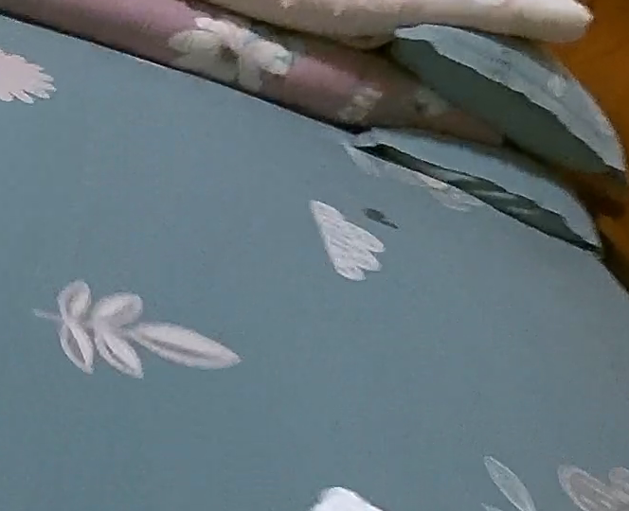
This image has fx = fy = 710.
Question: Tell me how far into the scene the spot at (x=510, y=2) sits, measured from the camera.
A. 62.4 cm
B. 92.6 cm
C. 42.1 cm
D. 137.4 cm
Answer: B.

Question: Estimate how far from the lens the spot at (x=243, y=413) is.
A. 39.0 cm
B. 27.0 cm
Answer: A.

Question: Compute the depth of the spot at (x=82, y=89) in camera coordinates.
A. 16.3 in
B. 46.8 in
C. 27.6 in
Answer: C.

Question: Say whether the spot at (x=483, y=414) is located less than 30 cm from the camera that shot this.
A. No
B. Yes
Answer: A.

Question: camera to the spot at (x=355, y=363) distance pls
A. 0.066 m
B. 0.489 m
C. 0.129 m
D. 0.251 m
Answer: B.

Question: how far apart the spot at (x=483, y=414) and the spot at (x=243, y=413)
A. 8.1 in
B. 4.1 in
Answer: A.

